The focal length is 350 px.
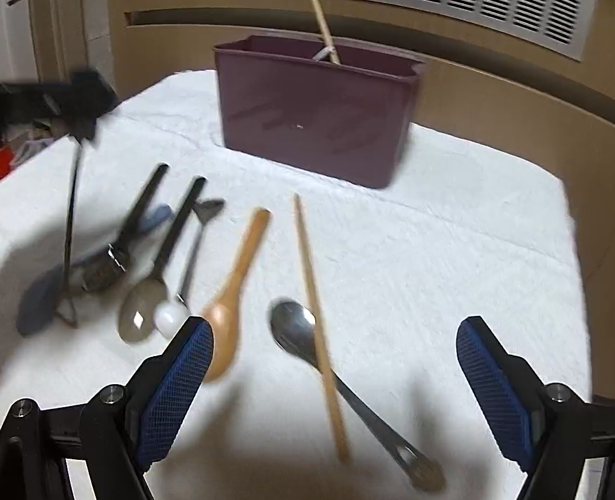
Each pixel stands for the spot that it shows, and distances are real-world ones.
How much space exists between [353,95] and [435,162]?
0.136 m

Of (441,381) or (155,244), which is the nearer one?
(441,381)

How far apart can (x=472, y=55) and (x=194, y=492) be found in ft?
1.479

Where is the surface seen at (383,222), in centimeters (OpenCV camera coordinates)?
(6.0, -2.1, 27.2)

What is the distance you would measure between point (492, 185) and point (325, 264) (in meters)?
0.203

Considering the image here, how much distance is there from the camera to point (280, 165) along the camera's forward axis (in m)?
0.324

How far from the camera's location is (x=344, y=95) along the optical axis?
0.836ft

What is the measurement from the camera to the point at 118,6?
0.487 metres

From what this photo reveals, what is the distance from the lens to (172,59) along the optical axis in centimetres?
51.8

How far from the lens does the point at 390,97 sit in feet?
0.792

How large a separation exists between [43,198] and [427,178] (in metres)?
0.384

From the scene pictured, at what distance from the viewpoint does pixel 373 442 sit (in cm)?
15.4

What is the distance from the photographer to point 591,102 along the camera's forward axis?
275 millimetres

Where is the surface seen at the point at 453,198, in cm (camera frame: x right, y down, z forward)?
(13.2, -4.6, 29.8)

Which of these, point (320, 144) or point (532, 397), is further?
point (320, 144)

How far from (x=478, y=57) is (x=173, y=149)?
0.351 meters

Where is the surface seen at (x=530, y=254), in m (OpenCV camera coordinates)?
(0.181, 0.007, 0.248)

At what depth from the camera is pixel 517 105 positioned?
1.068ft

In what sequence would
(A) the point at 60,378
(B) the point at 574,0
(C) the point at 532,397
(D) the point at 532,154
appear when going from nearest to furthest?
(C) the point at 532,397 < (A) the point at 60,378 < (B) the point at 574,0 < (D) the point at 532,154

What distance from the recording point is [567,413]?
0.189ft

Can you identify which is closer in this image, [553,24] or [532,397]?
[532,397]

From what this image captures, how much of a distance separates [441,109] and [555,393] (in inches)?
15.13

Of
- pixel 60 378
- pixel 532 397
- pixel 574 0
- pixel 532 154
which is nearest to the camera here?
pixel 532 397
